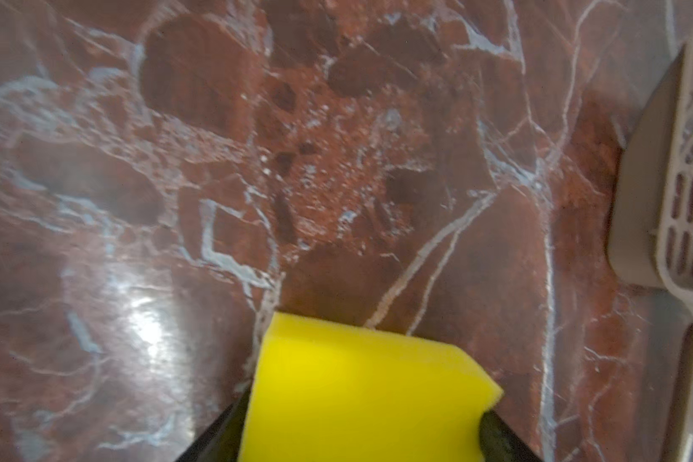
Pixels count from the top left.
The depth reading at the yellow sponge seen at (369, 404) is 0.076 m.
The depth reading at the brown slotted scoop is 0.143 m.
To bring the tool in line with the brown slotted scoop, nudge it right.
